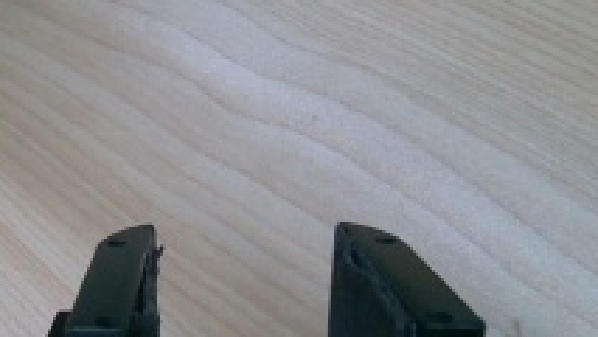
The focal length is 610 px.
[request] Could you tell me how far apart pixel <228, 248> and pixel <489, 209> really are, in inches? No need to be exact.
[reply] Around 3 in
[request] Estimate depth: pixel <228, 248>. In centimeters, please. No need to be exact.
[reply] Around 17 cm
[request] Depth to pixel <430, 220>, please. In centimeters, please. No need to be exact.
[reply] Around 17 cm
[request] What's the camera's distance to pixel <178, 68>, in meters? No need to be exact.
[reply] Around 0.19 m
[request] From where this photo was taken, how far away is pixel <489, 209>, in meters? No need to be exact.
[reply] Around 0.17 m
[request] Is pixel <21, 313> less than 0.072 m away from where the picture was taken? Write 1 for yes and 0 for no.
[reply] 0
